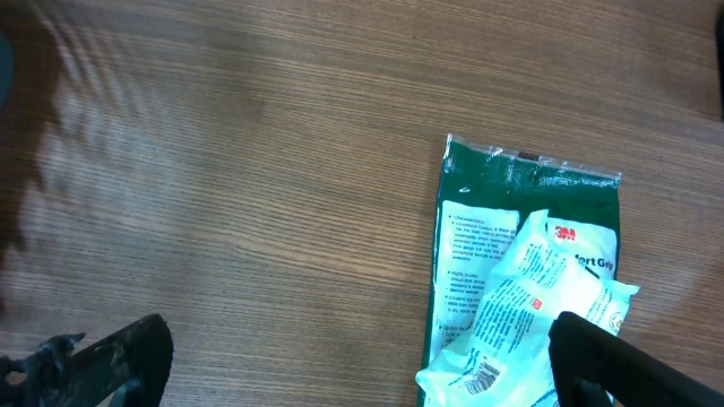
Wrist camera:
**From the wrist camera view, how far is the green packet at [501, 182] from the fingertips (inches)? Number only.**
7.3

